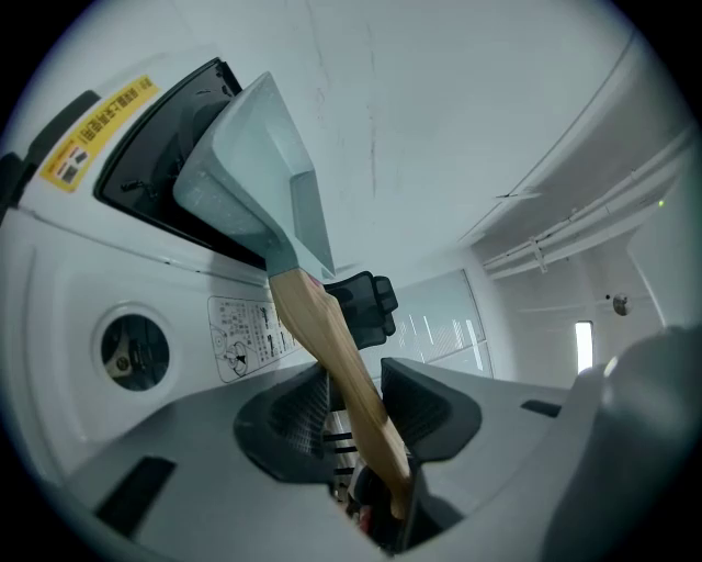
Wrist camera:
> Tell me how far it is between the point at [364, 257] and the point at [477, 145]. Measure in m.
1.151 m.
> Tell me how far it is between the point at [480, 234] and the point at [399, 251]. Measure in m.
1.220 m.
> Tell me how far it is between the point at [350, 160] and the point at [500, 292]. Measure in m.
2.809 m.
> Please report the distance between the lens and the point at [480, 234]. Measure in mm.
1780 mm.
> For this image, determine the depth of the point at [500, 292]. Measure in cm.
204.4 cm.
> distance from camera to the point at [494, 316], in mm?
2009 mm.
